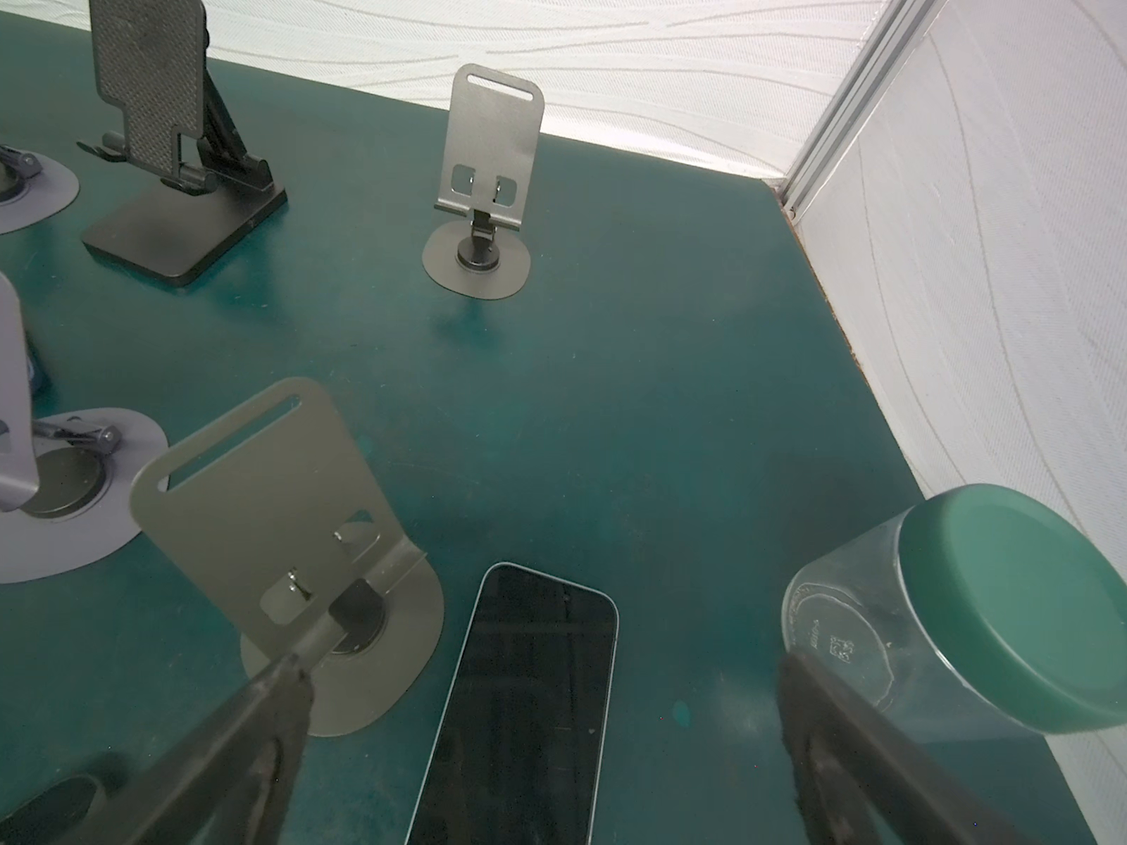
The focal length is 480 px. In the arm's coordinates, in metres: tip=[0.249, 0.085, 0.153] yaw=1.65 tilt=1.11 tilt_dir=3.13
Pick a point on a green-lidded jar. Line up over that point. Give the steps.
Green-lidded jar: pixel (986, 606)
Spot straight below the gripper: (474, 736)
Offset right in the image: about 0.167 m
Offset up in the image: about 0.030 m
Image right, in the arm's axes = (cos(yaw), sin(yaw)) = (cos(1.65), sin(1.65)) = (-0.079, 0.997)
Image up, in the arm's axes = (-sin(yaw), cos(yaw)) = (-0.997, -0.079)
Move = offset right * image right + offset up * image up = 0.167 * (-0.079, 0.997) + 0.030 * (-0.997, -0.079) = (-0.043, 0.164) m
New position = tip + move = (0.249, 0.085) + (-0.043, 0.164) = (0.206, 0.249) m
Distance to move = sqrt((-0.043)^2 + 0.164^2) = 0.170 m
Lined up before moving (within 0.02 m)? 0.170 >= 0.02, so no
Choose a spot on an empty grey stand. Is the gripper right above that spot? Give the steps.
Empty grey stand: pixel (284, 512)
Spot straight below the gripper: (474, 736)
Offset right in the image: about -0.073 m
Offset up in the image: about 0.051 m
Image right, in the arm's axes = (cos(yaw), sin(yaw)) = (cos(1.65), sin(1.65)) = (-0.079, 0.997)
Image up, in the arm's axes = (-sin(yaw), cos(yaw)) = (-0.997, -0.079)
Move = offset right * image right + offset up * image up = -0.073 * (-0.079, 0.997) + 0.051 * (-0.997, -0.079) = (-0.045, -0.077) m
New position = tip + move = (0.249, 0.085) + (-0.045, -0.077) = (0.204, 0.008) m
Distance to move = sqrt((-0.045)^2 + (-0.077)^2) = 0.089 m
Lined up (within 0.02 m)? 0.089 >= 0.02, so no
